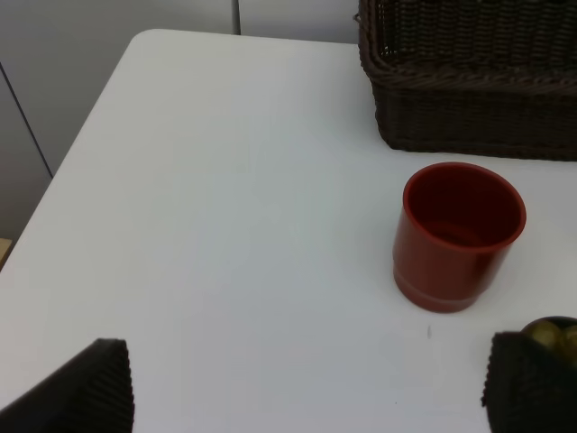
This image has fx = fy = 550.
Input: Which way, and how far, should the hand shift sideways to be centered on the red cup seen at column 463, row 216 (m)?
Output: 0.130 meters right
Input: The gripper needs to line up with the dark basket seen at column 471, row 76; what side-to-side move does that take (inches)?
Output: 5.5 inches right
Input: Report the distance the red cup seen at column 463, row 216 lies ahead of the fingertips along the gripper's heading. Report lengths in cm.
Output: 28.8 centimeters
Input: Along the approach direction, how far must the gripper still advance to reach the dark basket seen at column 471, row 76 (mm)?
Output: 341 millimeters
